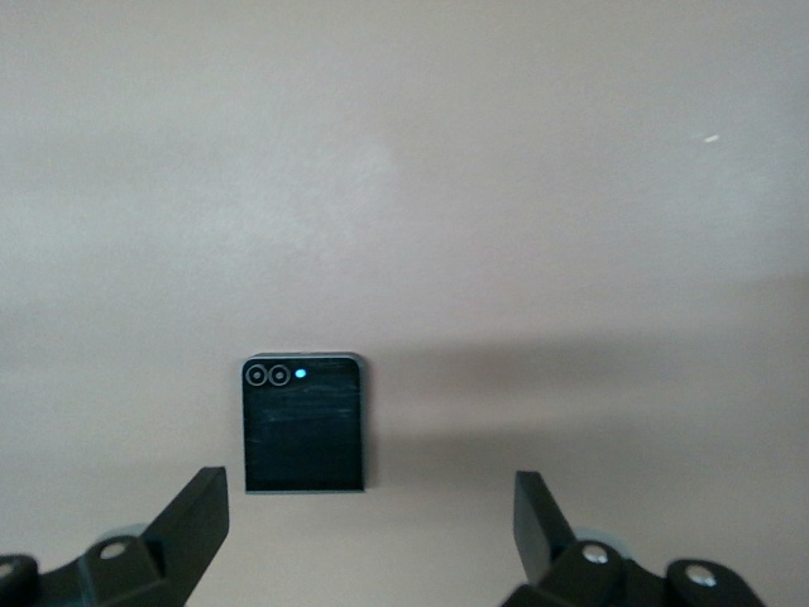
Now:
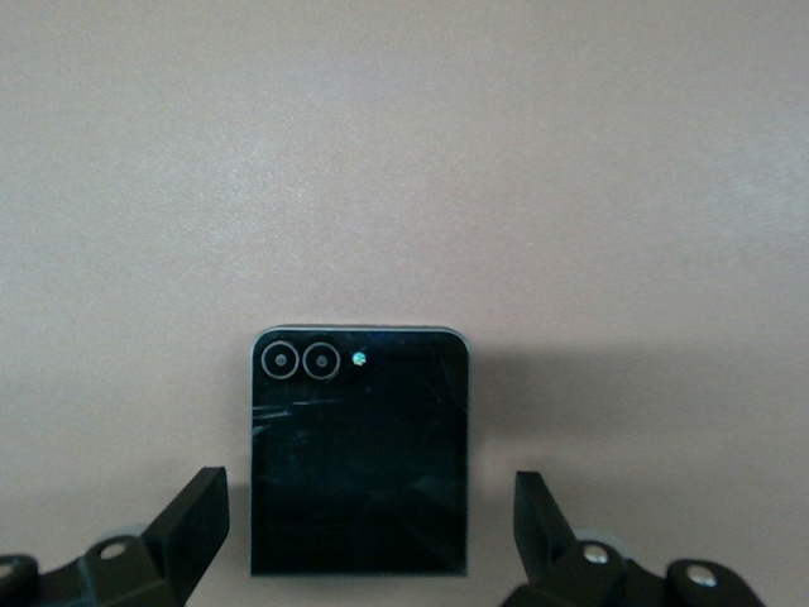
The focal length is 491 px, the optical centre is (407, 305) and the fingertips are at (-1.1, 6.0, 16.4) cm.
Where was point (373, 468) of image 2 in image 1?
[315, 433]
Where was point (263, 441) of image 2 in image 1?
[248, 420]
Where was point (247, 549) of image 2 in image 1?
[242, 480]
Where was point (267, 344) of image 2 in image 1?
[249, 367]
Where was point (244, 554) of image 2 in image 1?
[240, 483]
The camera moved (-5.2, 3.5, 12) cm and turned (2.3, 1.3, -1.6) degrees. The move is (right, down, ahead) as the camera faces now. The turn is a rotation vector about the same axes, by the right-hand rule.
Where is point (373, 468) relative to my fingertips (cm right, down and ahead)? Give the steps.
Match in image 1: (315, 433)
Lens distortion: small
Corrected for the turn = (315, 433) rotated by (-2.3, -1.3, 1.6) degrees = (298, 452)
Shift in x = 298 - 373 = -75 px
Pixels from centre = 298 - 407 = -109 px
Depth = (focal length * move right - pixels from centre * move ahead) / shift = (491 * (-5.2) - (-109) * 12) / (-75) = (-2553.2 - (-1308)) / (-75) = -1245.2 / (-75) = 16.6 cm
Right of the camera = (x - centre x) * depth / focal length = (373 - 407) * 16.6 / 491 = -1.1 cm
Down from the camera = (y - centre y) * depth / focal length = (468 - 305) * 16.6 / 491 = 5.5 cm
Offset = (right, down, depth) - fingertips = (-1.1, 5.5, 16.6) - (-1.1, 6.0, 16.4) = (0.0, -0.5, 0.2) cm
Between the fingers? yes
